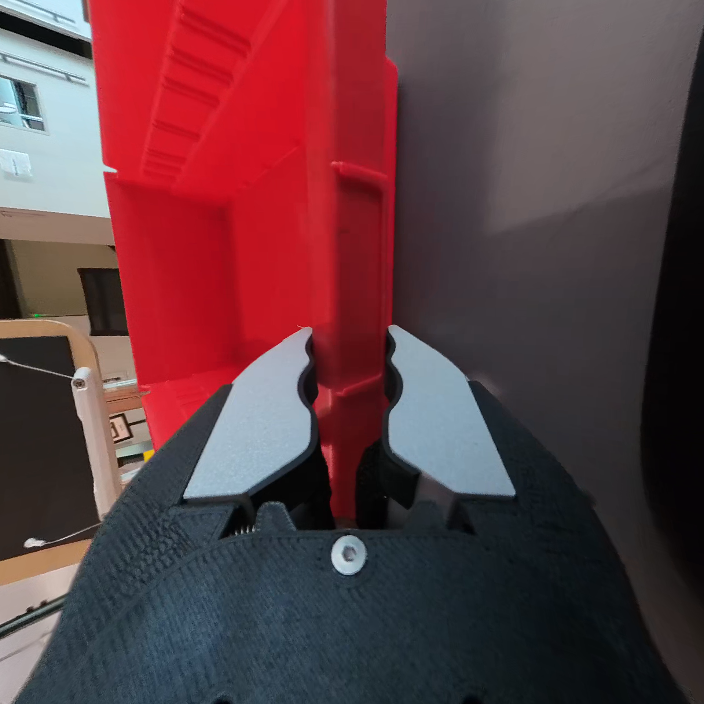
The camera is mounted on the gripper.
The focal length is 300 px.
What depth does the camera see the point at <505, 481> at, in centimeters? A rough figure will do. 6 centimeters
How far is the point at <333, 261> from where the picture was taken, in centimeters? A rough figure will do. 10 centimeters
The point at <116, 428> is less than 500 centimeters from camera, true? Yes
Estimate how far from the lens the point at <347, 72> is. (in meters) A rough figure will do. 0.09 meters
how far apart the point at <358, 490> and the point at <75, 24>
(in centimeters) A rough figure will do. 533 centimeters
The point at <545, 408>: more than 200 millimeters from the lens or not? No
